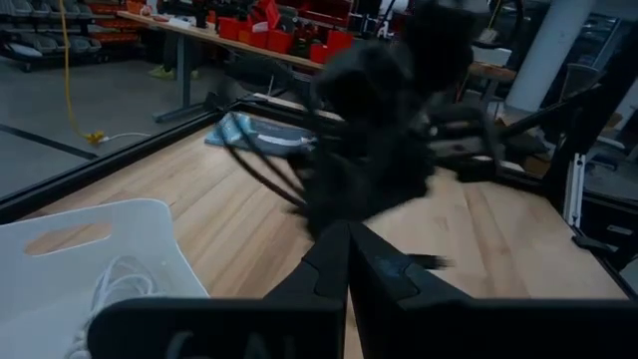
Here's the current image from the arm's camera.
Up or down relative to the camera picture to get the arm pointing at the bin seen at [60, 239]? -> down
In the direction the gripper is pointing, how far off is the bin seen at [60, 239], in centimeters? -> 18.8
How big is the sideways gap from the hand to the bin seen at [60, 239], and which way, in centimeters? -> 27.7 left
